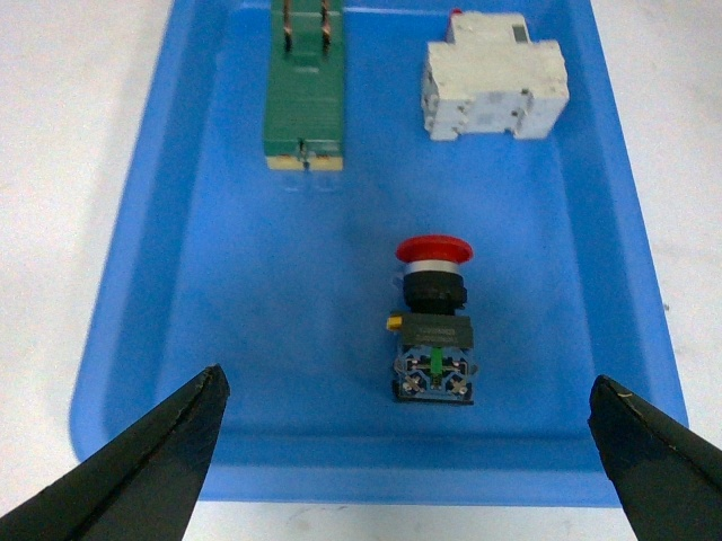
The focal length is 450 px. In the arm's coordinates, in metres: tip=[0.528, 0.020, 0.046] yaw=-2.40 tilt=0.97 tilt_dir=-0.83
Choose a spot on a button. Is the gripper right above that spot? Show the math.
Button: at (436, 321)
Where the gripper would land: (370, 433)
Offset right in the image ≈ 0.028 m
Offset up in the image ≈ 0.045 m
Image right, in the arm's axes = (cos(yaw), sin(yaw)) = (cos(-2.40), sin(-2.40)) = (-0.737, -0.675)
Image up, in the arm's axes = (-sin(yaw), cos(yaw)) = (0.675, -0.737)
Move = offset right × image right + offset up × image up = 0.028 × (-0.737, -0.675) + 0.045 × (0.675, -0.737) = (0.010, -0.052) m
New position = tip + move = (0.528, 0.020) + (0.010, -0.052) = (0.538, -0.032) m
Distance to move = √(0.010² + (-0.052)²) = 0.053 m
Lined up (within 0.02 m)? 0.053 ≥ 0.02, so no
